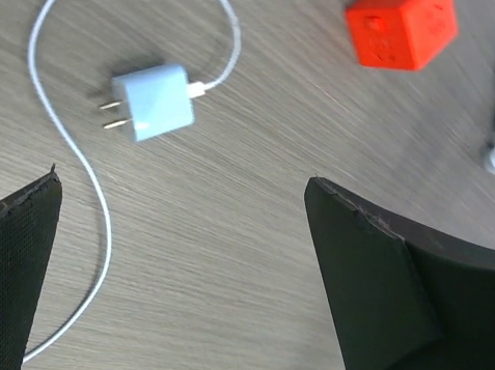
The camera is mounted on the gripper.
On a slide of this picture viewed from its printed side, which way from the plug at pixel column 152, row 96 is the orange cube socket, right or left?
right

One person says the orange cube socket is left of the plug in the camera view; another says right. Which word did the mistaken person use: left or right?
left

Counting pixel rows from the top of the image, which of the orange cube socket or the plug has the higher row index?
the plug

